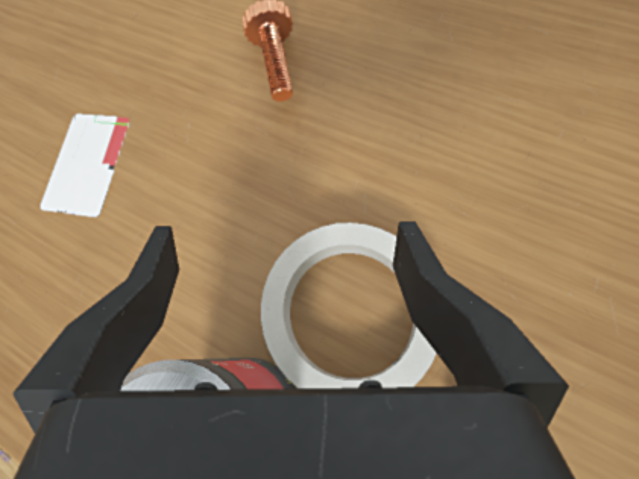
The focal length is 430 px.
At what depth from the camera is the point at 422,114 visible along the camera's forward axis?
0.304 m

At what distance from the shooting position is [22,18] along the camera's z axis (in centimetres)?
37.5

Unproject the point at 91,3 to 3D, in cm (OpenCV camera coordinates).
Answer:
(-21.7, -22.6, 36.9)

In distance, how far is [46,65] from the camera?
0.356 metres

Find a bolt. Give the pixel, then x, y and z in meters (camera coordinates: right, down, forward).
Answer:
(269,31), at (-0.038, -0.158, 0.306)

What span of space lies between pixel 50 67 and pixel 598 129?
0.438 m

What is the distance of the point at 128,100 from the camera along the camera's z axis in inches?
13.21

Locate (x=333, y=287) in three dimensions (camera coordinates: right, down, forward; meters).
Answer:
(0.008, 0.029, 0.281)

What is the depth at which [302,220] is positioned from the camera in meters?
0.294

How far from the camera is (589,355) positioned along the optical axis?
0.259 m

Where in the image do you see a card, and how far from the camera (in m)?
[85,165], 0.323 m

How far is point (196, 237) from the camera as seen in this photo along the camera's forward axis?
11.79 inches

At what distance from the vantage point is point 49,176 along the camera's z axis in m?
0.326
